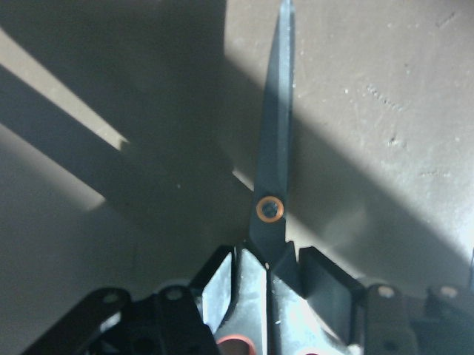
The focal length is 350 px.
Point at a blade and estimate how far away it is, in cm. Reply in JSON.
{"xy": [267, 234], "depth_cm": 13.7}
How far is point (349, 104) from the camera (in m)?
0.139
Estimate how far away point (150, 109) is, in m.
0.143
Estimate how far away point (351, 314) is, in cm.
10.4
